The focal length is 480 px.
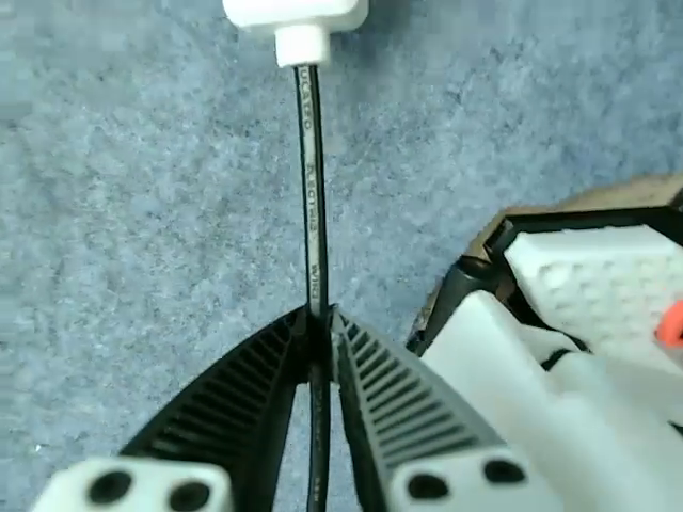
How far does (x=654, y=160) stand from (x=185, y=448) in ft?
0.515

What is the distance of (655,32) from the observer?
0.435ft

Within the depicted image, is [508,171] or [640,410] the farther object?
[508,171]

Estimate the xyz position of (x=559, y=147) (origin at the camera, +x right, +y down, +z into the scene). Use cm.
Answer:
(6.6, -3.3, 14.7)

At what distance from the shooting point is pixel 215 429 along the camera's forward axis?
8.8 cm

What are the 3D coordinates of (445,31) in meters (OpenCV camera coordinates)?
(0.028, -0.060, 0.128)

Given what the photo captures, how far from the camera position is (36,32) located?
11.9 cm

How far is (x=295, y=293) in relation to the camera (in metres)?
0.164

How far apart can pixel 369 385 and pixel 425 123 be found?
0.080 m

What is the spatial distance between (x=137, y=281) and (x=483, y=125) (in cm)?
11.7

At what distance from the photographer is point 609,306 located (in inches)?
6.37

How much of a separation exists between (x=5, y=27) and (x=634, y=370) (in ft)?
0.627

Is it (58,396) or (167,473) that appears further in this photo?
(58,396)

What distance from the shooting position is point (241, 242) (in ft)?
0.499

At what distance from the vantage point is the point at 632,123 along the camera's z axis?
0.477 ft

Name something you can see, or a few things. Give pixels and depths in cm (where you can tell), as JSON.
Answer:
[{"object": "white outlet block", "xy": [296, 16], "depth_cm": 10.8}, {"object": "thin black cable", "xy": [310, 193]}]

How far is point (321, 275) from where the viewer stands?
0.409 feet
